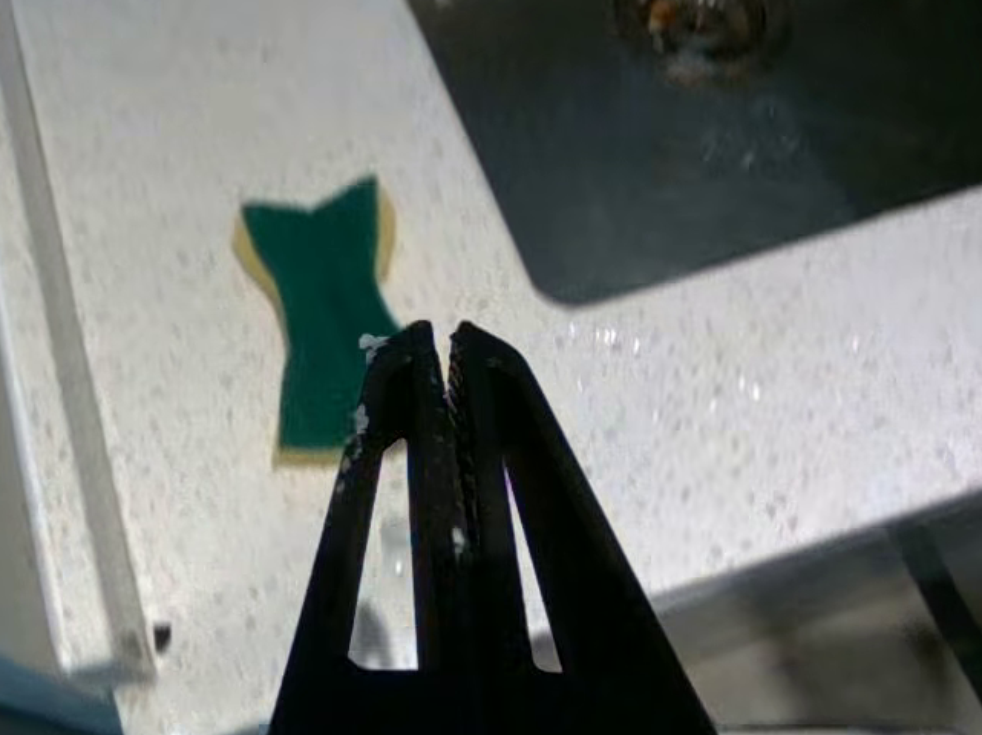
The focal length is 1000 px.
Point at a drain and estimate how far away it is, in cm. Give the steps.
Location: (700, 16)
Endpoints: (616, 21), (784, 25)
Apparent span = √((784 − 616)² + (25 − 21)²) = 168 px
Real span ≈ 11.5 cm
Depth = focal length × real span ÷ apparent span = 1000 × 11.5 ÷ 168 = 68.5 cm
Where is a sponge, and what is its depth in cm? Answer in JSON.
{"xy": [313, 253], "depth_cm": 35.9}
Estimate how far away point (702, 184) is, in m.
0.620
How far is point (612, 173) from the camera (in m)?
0.624
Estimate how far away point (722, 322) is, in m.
0.337
